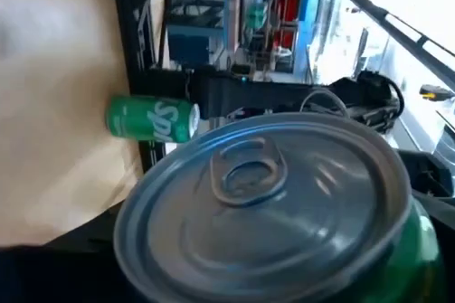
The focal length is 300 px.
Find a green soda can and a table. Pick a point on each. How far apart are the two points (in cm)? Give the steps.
Green soda can: at (152, 120), depth: about 40.3 cm
Table: at (33, 113), depth: about 28.2 cm
Gap across the image: about 7.9 cm
Depth gap = 40.3 - 28.2 = 12.1 cm
Distance = sqrt(gap across the image^2 + depth gap^2) = sqrt(7.9^2 + 12.1^2) = 14.5 cm
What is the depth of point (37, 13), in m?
0.273
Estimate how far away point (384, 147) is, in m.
0.072
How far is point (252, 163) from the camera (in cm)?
7.4
